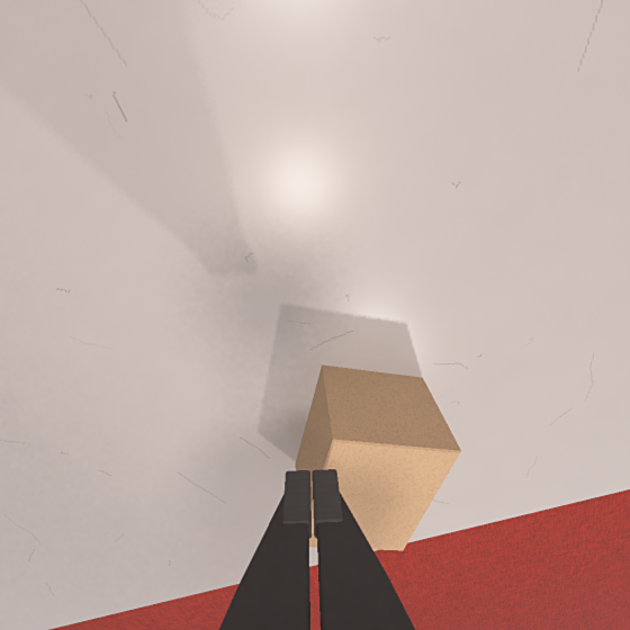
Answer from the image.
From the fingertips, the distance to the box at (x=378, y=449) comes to 37 millimeters.
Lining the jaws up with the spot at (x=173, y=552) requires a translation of 106 millimeters left and 164 millimeters down.
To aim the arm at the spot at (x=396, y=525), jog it 45 millimeters right and 64 millimeters down.
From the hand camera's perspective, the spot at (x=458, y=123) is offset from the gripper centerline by 127 millimeters up.
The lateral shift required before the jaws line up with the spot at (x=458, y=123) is 60 millimeters right.
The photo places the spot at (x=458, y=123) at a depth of 141 millimeters.
